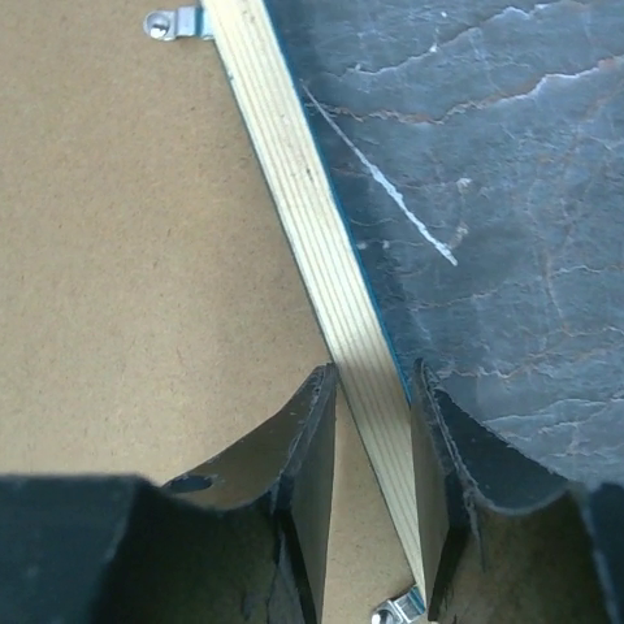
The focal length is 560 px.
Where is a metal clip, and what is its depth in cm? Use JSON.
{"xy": [169, 25], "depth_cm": 15.4}
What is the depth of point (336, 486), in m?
0.163
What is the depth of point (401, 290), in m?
0.165
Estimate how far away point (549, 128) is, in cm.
16.2
